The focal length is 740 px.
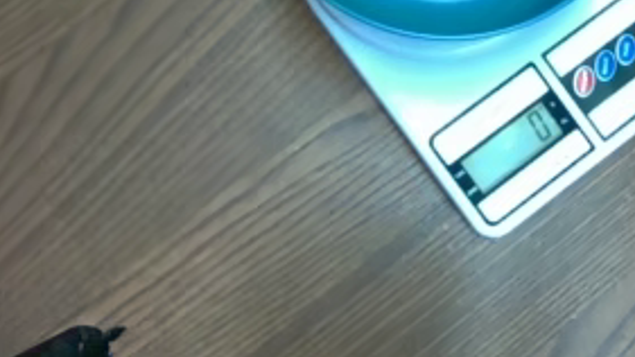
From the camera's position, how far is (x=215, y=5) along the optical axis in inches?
16.04

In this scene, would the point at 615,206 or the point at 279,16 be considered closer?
the point at 615,206

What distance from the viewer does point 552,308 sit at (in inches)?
14.55

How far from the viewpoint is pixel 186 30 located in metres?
0.409

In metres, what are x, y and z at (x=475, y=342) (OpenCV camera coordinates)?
(0.081, 0.084, 0.374)

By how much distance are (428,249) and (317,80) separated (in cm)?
10.7

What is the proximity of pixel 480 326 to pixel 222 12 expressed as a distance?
0.214 m

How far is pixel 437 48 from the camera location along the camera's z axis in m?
0.362

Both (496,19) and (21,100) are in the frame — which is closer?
(496,19)

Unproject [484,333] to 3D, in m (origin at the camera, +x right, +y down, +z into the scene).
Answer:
(0.085, 0.079, 0.374)

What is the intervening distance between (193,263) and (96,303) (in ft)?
0.167

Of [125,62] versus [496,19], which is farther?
[125,62]

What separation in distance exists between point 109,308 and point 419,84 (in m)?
0.191

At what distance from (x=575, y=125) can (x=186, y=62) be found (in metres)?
0.207

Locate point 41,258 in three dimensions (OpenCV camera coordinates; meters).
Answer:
(-0.134, 0.039, 0.410)

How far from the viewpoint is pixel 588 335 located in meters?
0.366

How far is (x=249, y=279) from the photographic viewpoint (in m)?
0.394

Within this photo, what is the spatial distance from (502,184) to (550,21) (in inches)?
3.43

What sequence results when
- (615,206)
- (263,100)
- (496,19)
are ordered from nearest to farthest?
1. (496,19)
2. (615,206)
3. (263,100)

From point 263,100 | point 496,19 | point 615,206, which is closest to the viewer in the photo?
point 496,19

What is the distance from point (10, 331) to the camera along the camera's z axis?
409 millimetres

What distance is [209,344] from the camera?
395 millimetres

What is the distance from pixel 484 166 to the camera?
0.362 metres
